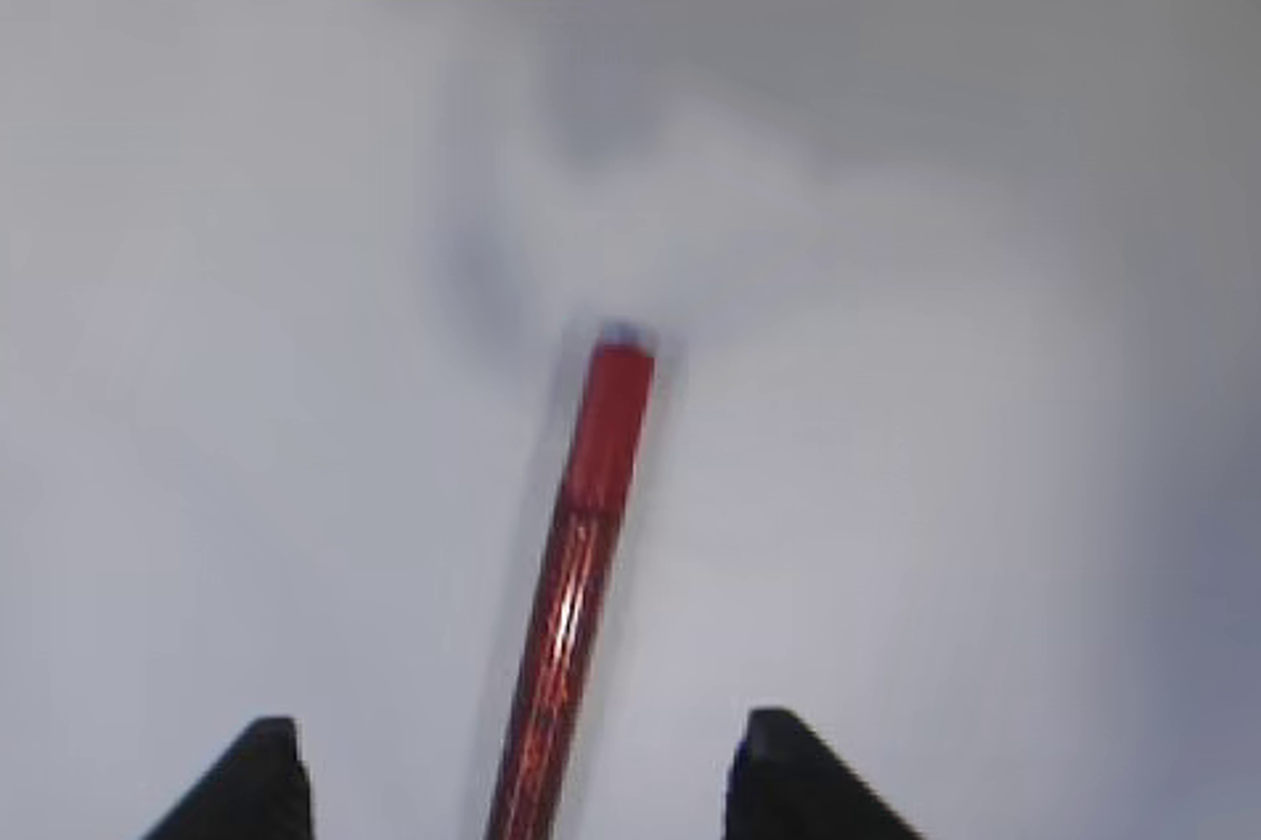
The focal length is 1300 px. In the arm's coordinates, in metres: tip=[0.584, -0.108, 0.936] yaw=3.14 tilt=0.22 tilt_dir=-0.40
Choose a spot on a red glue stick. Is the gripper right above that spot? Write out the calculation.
Red glue stick: at (568, 621)
Spot straight below the gripper: (646, 374)
Gap right in the image ≈ -0.014 m
Gap up in the image ≈ -0.050 m
Image right, in the arm's axes = (cos(yaw), sin(yaw)) = (cos(3.14), sin(3.14)) = (-1.000, 0.002)
Image up, in the arm's axes = (-sin(yaw), cos(yaw)) = (-0.002, -1.000)
Move = gap right · image right + gap up · image up = -0.014 · (-1.000, 0.002) + (-0.050) · (-0.002, -1.000) = (0.014, 0.050) m
Target = tip + move = (0.584, -0.108) + (0.014, 0.050) = (0.598, -0.058) m
Distance to move = √(0.014² + 0.050²) = 0.052 m
Lined up (within 0.02 m)? 0.052 ≥ 0.02, so no
